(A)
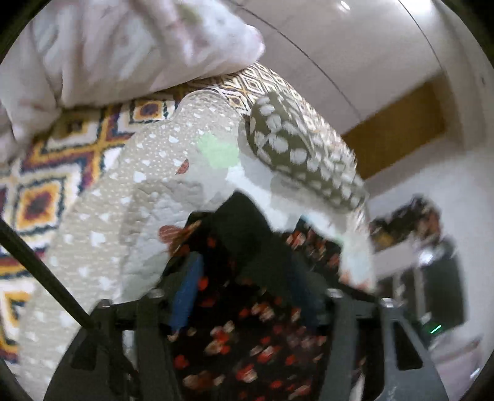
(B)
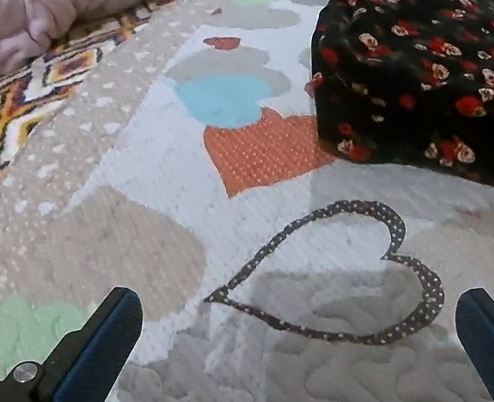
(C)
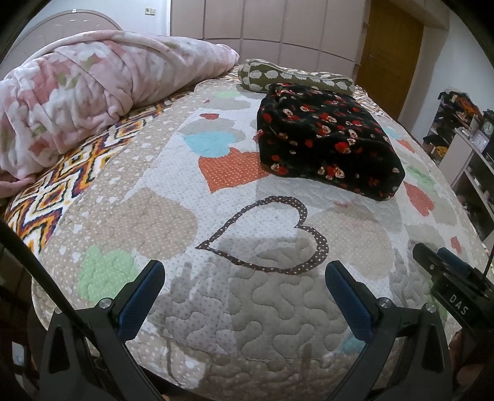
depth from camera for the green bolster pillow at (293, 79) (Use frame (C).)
0.512 m

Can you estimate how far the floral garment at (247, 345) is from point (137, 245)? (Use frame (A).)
0.165 m

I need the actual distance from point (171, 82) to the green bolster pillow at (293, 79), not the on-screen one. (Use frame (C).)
0.394 m

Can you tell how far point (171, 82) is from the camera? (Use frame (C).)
0.466 m

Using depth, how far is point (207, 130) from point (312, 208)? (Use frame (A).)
0.317 m

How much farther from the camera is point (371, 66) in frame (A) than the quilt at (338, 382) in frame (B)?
1.005 m

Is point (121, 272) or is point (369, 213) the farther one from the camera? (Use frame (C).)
point (369, 213)

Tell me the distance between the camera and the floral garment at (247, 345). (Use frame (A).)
0.162 m

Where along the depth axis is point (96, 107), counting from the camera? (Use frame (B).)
0.329 m

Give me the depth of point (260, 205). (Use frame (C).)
0.223 m

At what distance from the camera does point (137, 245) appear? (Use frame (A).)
0.189 m

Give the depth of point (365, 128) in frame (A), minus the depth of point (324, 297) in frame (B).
2.022 m

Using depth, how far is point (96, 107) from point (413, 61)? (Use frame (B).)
0.282 m

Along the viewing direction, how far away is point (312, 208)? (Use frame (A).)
0.472 m

